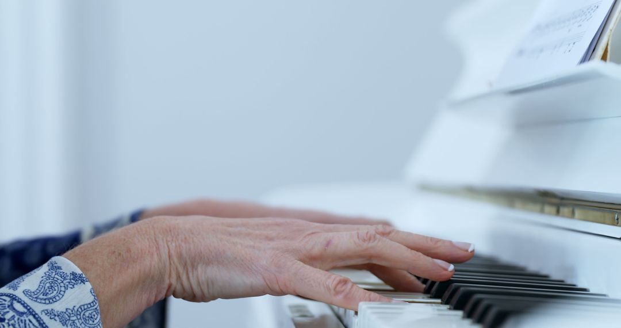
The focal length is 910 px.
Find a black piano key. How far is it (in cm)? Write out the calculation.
Location: (471, 290)
Edge pixels: (443, 295), (605, 295)
Span in pixels = 605 - 443 = 162 px
Physical span ≈ 9.3 cm
Distance from the camera = focal length · physical span / span in pixels = 910 · 9.3 / 162 = 52.2 cm
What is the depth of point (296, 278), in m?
0.532
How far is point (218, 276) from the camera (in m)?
0.550
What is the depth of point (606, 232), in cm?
56.2
